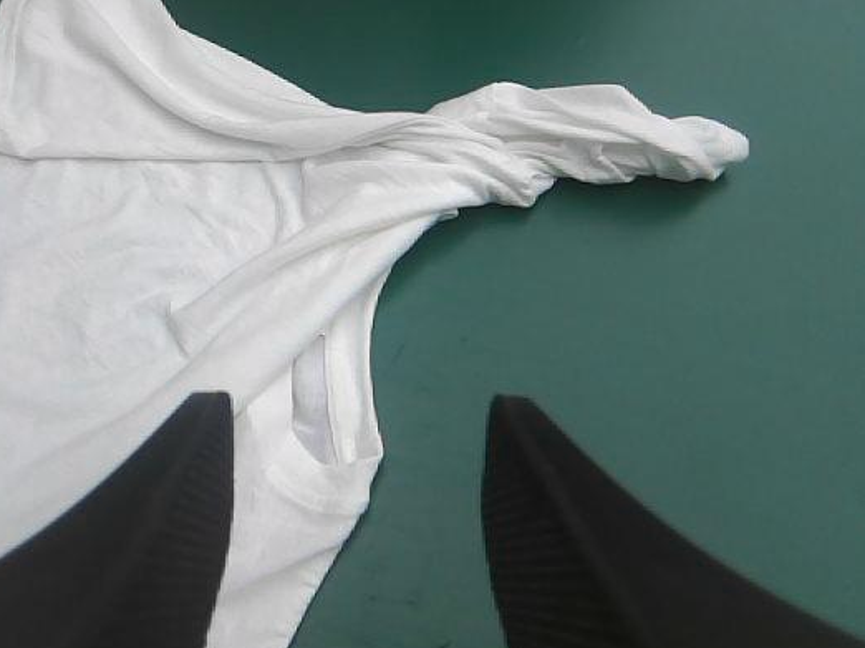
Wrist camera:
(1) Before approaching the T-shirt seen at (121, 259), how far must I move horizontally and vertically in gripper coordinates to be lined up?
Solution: left by 142 mm; down by 118 mm
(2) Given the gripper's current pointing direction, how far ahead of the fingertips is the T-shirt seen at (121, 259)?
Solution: roughly 362 mm
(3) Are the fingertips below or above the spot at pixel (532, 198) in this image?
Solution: below
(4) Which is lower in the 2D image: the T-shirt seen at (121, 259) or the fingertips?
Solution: the fingertips
